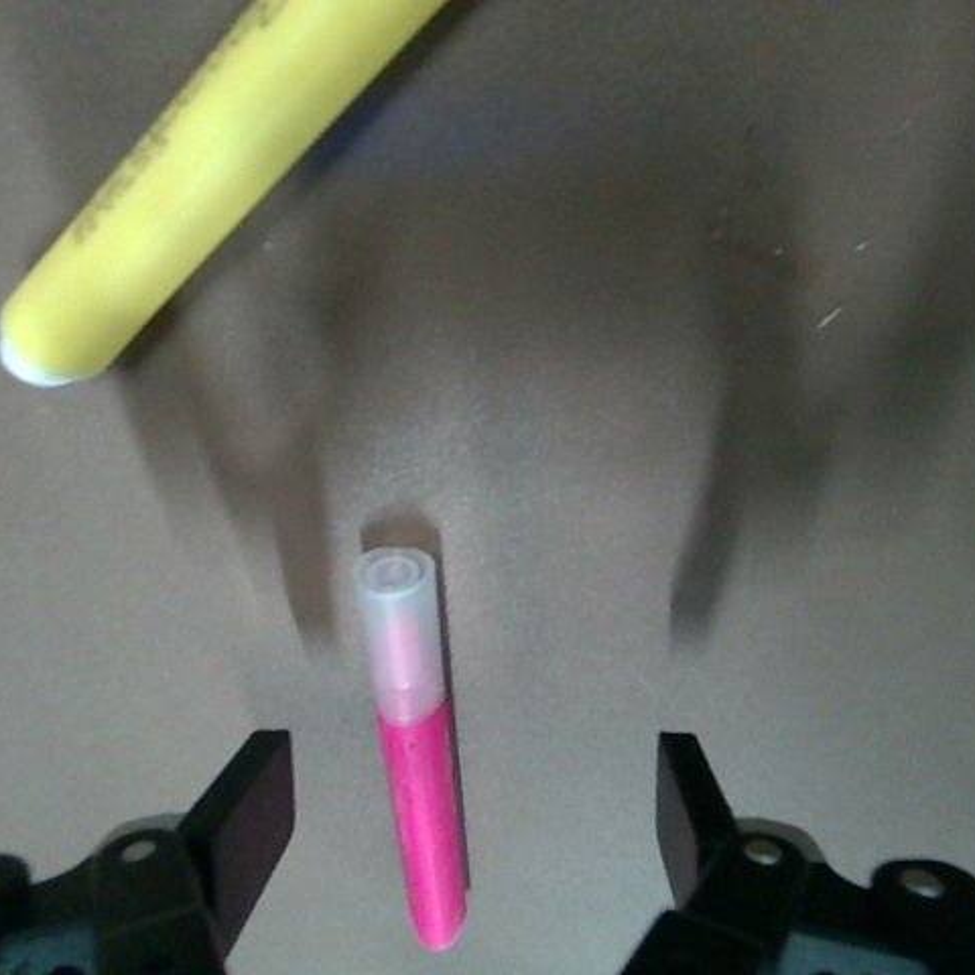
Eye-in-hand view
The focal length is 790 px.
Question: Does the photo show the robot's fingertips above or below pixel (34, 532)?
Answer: below

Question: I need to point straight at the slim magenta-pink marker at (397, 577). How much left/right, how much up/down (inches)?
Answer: left by 0.5 inches, up by 1.9 inches

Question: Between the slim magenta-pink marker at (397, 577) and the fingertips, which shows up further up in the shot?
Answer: the slim magenta-pink marker at (397, 577)

